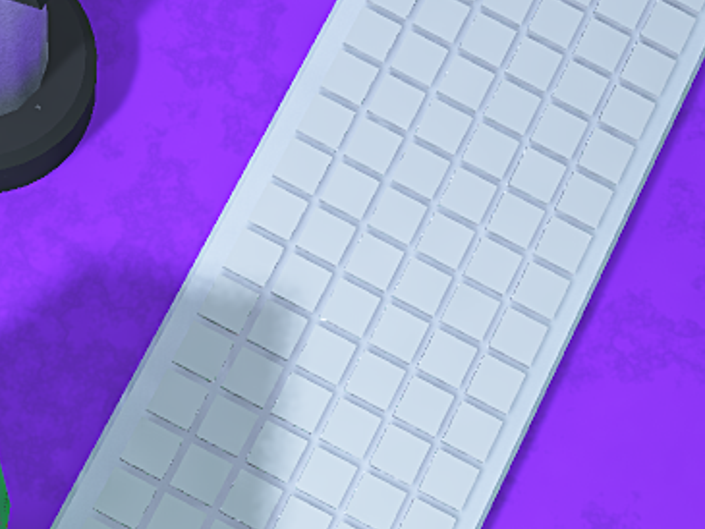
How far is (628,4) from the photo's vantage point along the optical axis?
68.0 cm

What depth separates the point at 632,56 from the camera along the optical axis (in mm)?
675

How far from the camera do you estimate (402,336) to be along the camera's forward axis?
2.083 ft

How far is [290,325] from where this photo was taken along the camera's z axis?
630 mm

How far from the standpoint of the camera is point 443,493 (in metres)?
0.623

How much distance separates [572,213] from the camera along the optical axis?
2.152ft

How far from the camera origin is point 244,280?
0.635 meters

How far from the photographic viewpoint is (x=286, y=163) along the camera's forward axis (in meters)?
0.645
